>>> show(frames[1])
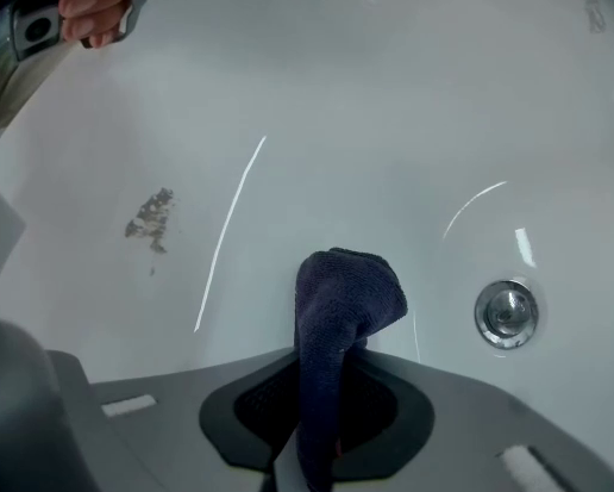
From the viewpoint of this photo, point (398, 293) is 3.7 inches away.
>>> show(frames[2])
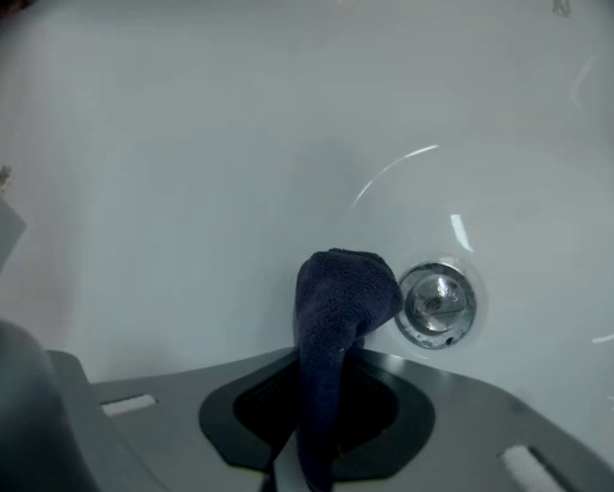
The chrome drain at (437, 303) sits 4.7 inches from the camera.
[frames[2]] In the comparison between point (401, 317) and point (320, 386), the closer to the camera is point (320, 386).
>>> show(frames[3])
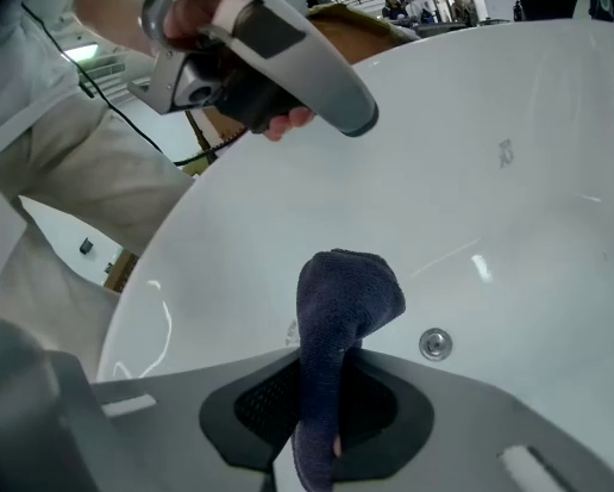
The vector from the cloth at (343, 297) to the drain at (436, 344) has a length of 14.3 inches.
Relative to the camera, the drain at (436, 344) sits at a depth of 11.3 inches.
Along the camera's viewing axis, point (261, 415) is 2.3 inches out.
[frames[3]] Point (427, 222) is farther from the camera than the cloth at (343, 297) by 9.3 inches.
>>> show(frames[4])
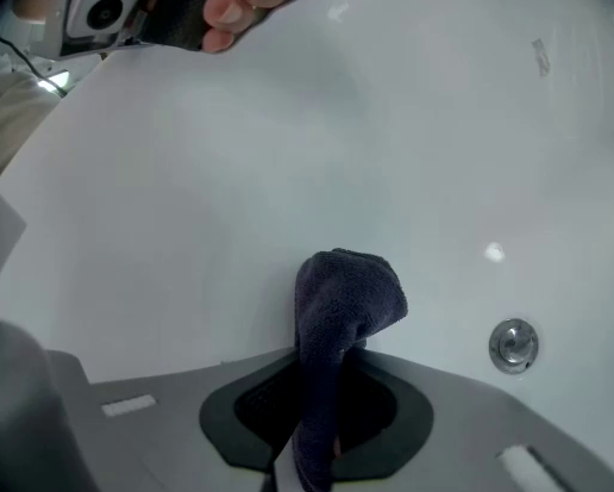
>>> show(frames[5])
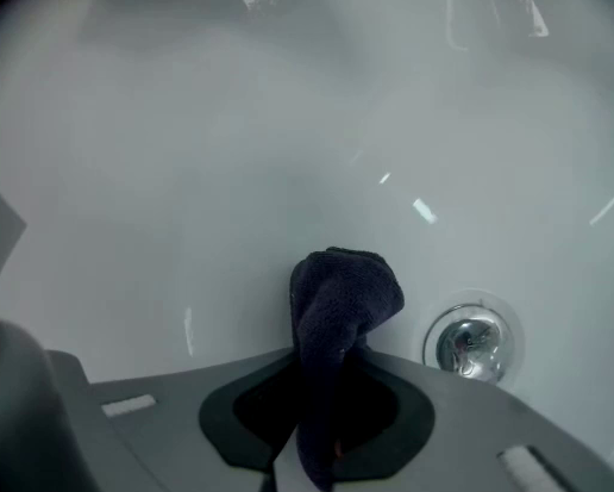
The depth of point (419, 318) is 4.6 inches.
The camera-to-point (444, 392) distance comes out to 1.6 inches.
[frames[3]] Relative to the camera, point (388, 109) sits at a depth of 8.6 inches.
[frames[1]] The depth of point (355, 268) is 3.7 inches.
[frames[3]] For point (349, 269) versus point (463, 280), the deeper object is point (463, 280).
